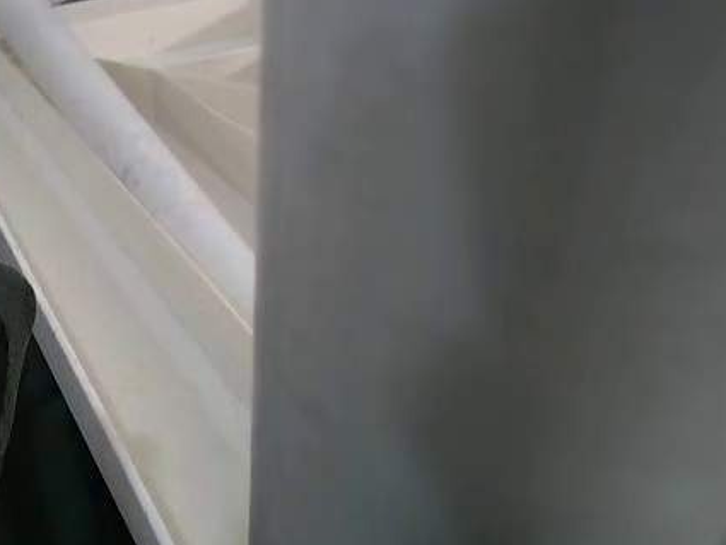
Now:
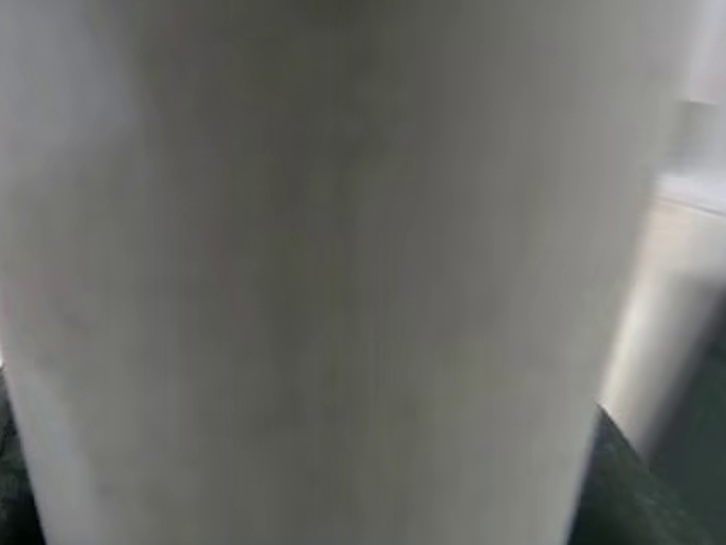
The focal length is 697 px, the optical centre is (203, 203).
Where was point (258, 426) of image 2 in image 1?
out of view
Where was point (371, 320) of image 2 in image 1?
out of view
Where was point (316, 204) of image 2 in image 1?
out of view
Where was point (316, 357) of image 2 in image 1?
out of view
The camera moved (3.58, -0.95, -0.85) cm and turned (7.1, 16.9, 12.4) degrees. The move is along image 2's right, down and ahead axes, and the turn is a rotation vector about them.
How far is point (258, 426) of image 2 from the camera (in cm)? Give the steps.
Match in image 1: out of view, so can't triangulate
Estimated depth ≈ 5.8 cm
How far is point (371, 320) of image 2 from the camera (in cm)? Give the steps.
Match in image 1: out of view, so can't triangulate
Estimated depth ≈ 5.5 cm
